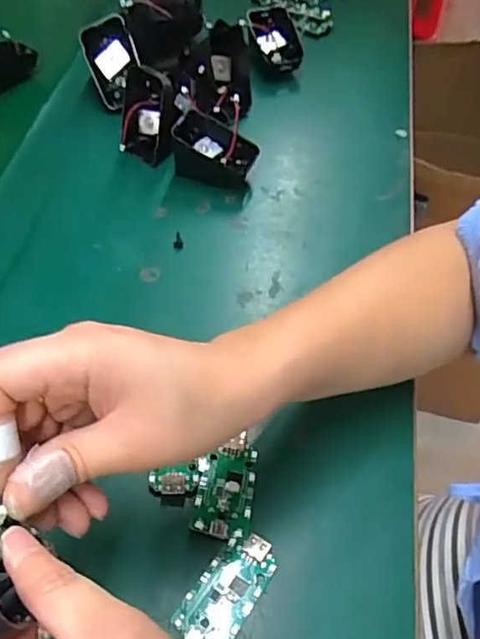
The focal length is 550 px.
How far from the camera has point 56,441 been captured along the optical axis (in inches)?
7.80

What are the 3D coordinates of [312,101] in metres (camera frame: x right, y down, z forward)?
(0.068, -0.208, 0.596)

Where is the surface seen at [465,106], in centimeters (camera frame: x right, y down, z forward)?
(40.7, -37.8, 113.9)

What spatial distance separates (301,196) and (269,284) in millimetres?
109

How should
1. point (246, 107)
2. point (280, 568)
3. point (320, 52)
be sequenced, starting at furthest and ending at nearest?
point (320, 52) → point (246, 107) → point (280, 568)

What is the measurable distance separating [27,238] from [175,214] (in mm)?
119

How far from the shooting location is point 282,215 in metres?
0.476

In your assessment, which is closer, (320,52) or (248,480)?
(248,480)

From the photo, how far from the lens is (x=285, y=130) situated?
0.556m

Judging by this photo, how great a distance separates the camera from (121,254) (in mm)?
435

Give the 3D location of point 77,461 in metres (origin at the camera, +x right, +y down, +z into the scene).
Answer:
(-0.061, 0.053, 0.196)

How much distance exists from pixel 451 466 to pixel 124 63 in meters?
0.979

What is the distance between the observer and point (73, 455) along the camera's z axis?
0.644 ft

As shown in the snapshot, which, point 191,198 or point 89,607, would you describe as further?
point 191,198

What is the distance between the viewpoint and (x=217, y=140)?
502mm

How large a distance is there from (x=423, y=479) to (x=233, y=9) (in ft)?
2.982

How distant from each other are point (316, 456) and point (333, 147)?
325 millimetres

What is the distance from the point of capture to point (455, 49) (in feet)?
3.561

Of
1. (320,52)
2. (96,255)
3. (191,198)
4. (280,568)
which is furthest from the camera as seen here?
(320,52)

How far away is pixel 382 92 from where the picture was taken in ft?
2.009

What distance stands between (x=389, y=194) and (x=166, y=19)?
254 mm

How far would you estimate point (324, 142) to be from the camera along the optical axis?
552 mm

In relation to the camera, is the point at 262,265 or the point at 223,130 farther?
the point at 223,130
